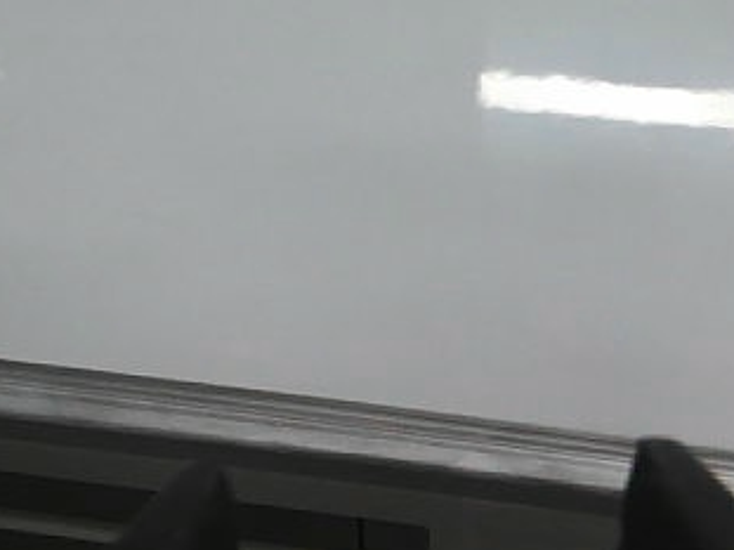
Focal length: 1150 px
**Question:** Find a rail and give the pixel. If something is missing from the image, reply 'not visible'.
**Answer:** (x=378, y=437)

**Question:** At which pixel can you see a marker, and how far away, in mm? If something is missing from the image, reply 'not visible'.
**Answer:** not visible

